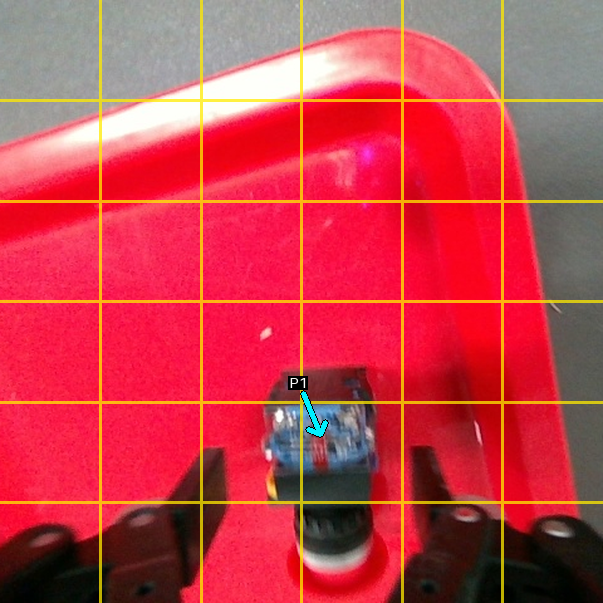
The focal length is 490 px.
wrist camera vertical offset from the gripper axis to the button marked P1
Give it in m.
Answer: Up by 0.023 meters.
